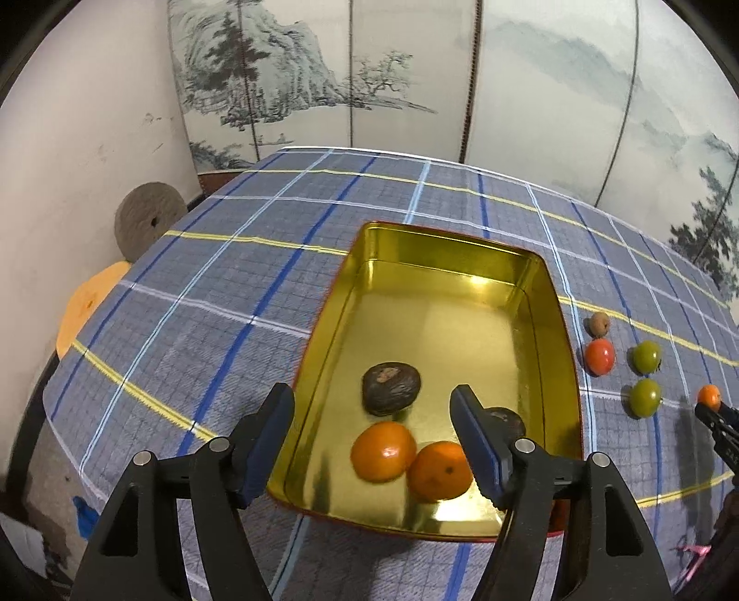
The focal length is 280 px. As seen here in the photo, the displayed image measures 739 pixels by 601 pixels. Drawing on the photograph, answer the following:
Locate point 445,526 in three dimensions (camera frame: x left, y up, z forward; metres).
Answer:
(-0.047, -0.134, 0.136)

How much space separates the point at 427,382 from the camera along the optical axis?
0.204m

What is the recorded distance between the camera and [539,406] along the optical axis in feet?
0.610

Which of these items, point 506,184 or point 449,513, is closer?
point 449,513

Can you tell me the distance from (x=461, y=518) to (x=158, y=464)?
16.8cm

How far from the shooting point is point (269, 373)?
0.207m

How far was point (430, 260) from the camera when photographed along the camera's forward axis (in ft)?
0.893

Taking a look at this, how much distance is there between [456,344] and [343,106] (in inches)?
42.67

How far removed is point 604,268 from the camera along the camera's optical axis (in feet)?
1.000

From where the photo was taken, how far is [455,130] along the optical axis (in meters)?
0.720

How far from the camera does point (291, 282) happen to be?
27.1 cm

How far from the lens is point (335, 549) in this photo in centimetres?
12.7

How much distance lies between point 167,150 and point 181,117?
213 millimetres

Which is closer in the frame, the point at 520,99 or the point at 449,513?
the point at 449,513

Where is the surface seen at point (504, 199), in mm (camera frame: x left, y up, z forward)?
(-223, 186, 405)

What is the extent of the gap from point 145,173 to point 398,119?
1299mm
